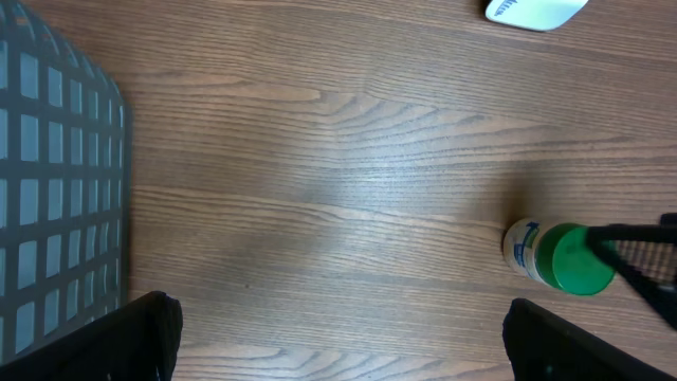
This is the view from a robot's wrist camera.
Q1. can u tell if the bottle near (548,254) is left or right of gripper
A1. right

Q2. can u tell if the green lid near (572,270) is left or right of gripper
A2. right

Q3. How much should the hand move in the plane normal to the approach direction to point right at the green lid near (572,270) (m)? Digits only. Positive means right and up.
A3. (0.201, -0.118)

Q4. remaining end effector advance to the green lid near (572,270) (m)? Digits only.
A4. 0.164

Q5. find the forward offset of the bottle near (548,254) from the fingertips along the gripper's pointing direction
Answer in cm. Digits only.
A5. 17.9

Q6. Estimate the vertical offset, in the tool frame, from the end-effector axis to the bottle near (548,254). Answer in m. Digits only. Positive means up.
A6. -0.113

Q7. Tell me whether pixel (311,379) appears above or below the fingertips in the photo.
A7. below

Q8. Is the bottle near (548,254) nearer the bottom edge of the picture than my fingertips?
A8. no

